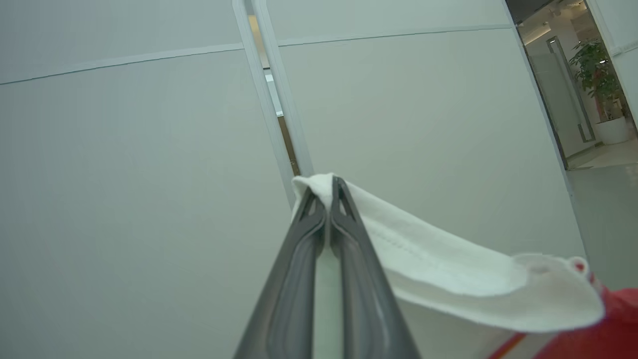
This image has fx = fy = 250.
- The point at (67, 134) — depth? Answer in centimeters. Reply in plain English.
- The point at (67, 134) sits about 47.9 centimetres away.
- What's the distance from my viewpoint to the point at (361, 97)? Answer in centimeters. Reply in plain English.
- I'd say 68.1 centimetres.
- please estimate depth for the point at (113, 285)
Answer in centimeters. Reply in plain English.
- Somewhere near 47.2 centimetres.
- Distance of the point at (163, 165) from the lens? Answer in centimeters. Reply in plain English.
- It's 52.5 centimetres away.
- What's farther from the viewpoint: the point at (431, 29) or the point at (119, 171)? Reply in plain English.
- The point at (431, 29) is deeper.
